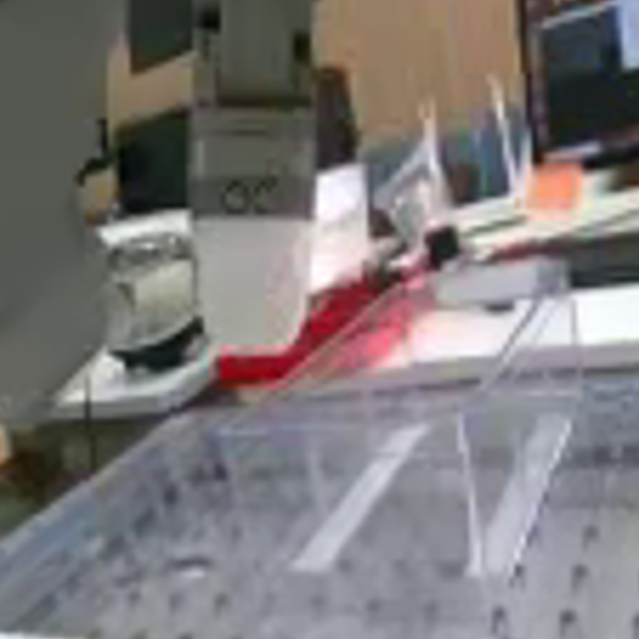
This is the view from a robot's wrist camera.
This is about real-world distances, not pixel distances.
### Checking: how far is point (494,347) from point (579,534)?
About 144 millimeters

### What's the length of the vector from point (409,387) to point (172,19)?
About 1205 millimeters

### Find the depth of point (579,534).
About 315 millimeters

